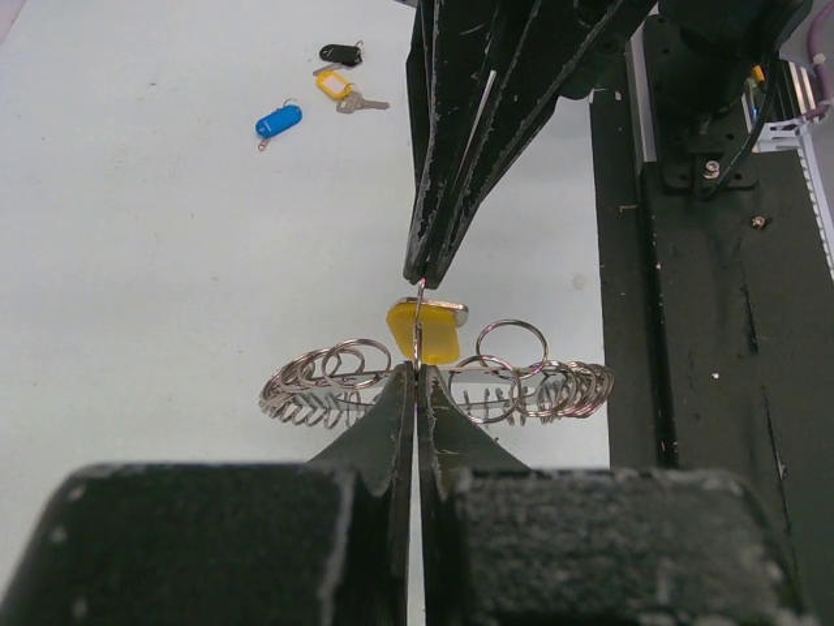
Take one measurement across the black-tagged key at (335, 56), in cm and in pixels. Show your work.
Real span ≈ 4.4 cm
Edges: (321, 58), (361, 53)
Span in pixels = √((361 - 321)² + (58 - 53)²) = 40 px
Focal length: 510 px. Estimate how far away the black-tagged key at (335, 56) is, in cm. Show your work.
Distance = focal length · real span / span in pixels = 510 · 4.4 / 40 = 56.1 cm
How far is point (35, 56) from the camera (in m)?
0.61
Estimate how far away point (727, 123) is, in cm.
41.8
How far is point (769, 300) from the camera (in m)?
0.36
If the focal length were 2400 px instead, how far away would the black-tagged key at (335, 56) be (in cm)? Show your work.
Distance = focal length · real span / span in pixels = 2400 · 4.4 / 40 = 264.0 cm
